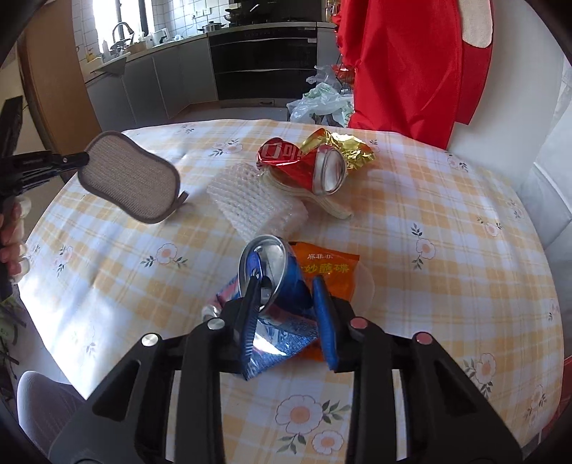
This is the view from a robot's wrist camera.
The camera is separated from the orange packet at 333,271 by 197 millimeters.
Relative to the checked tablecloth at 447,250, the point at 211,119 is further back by 1375 millimeters.
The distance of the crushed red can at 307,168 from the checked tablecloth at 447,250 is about 207 millimeters.
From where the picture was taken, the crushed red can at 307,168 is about 203 millimeters away.
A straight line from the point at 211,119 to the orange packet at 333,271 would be 1827 millimeters long.
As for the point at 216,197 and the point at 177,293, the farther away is the point at 216,197.
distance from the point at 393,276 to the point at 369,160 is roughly 186 millimeters
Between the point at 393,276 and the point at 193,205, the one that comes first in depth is the point at 393,276.
